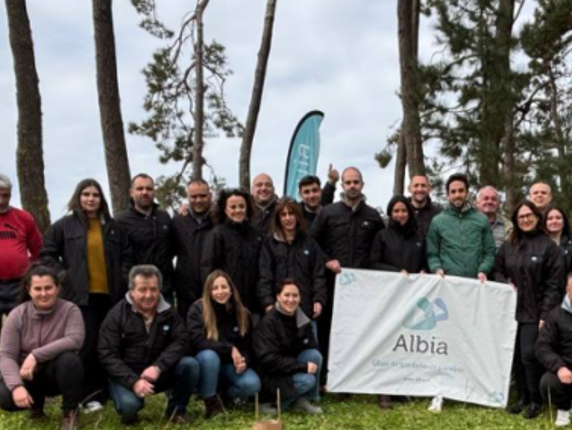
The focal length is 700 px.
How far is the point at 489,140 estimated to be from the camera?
11.0 m

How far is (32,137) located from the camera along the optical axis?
983 centimetres

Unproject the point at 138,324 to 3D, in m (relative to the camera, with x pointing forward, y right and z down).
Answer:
(4.87, -0.96, 0.73)

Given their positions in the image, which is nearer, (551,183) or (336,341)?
(336,341)

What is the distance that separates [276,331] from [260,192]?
1.45 metres

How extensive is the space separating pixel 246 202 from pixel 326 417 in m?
1.76

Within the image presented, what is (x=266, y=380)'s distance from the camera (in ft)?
16.8

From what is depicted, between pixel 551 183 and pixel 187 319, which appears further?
pixel 551 183

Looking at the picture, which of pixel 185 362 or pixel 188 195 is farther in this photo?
pixel 188 195

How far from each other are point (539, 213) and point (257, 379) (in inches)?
97.0

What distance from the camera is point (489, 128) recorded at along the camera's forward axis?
432 inches

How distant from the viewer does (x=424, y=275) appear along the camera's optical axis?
5495 millimetres

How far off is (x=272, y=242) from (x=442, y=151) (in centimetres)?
687

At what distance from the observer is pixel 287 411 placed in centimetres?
518

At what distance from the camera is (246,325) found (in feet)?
16.9

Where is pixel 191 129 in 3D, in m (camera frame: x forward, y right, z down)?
(17.90, -2.22, -2.07)

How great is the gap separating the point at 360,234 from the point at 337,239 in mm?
194

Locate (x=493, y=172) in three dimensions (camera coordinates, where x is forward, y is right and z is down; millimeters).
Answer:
(11056, 3393, -705)

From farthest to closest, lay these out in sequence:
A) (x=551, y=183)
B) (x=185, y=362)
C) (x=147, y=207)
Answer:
(x=551, y=183)
(x=147, y=207)
(x=185, y=362)

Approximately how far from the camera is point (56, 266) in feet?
17.4

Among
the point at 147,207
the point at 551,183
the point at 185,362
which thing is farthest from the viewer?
the point at 551,183

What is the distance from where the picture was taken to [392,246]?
5.73m

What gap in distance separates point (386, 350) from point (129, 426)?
1993mm
